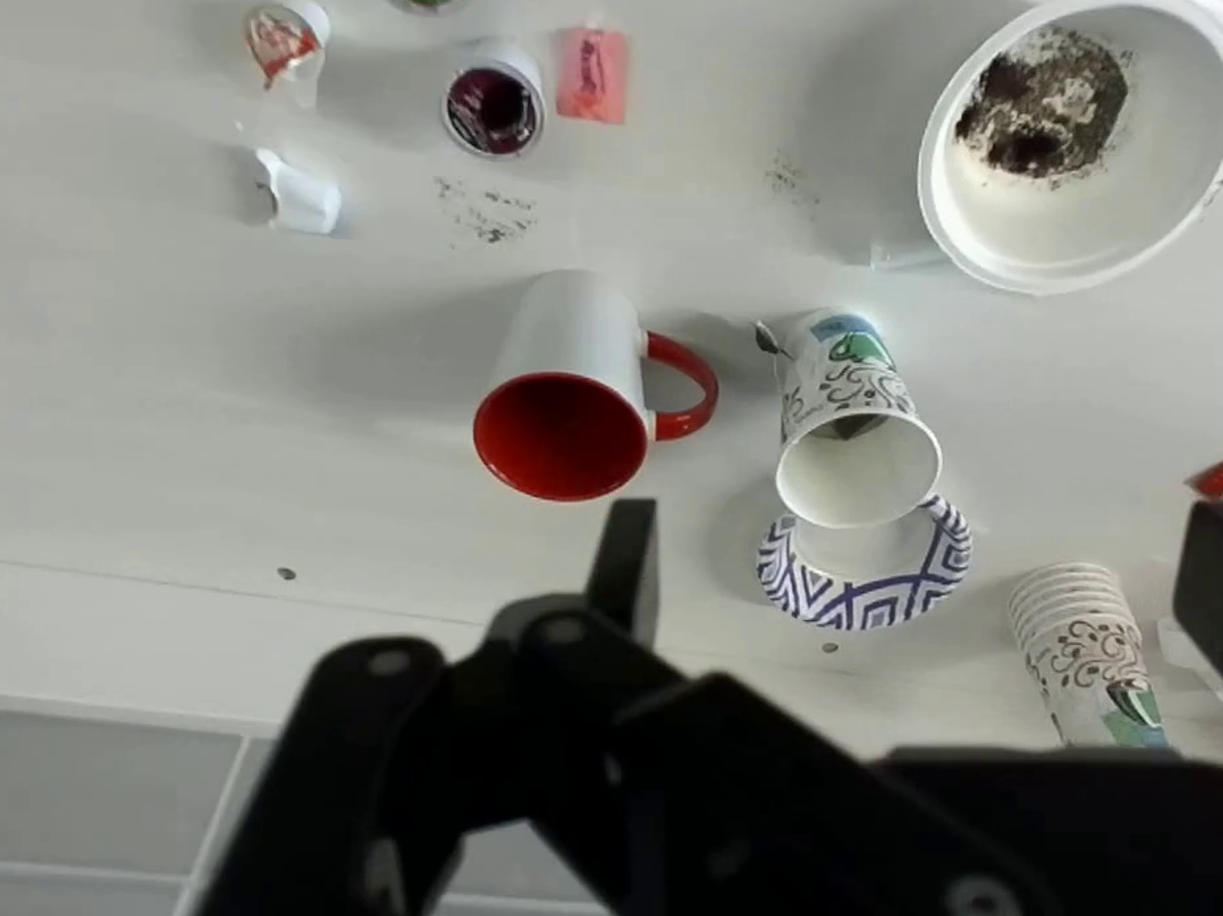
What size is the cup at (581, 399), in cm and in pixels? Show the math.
Actual span: about 11.3 cm
Edge pixels: (512, 485), (640, 327)
Span in the image = sqrt((640 - 512)^2 + (485 - 327)^2) = 203 px
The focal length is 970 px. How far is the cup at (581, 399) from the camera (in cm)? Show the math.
Depth = focal length * actual span / span in the image = 970 * 11.3 / 203 = 54.0 cm
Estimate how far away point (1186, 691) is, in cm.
83.8
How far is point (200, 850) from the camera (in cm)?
60.3
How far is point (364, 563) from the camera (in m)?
0.711
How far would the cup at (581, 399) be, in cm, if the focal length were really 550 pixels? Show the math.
Depth = focal length * actual span / span in the image = 550 * 11.3 / 203 = 30.6 cm
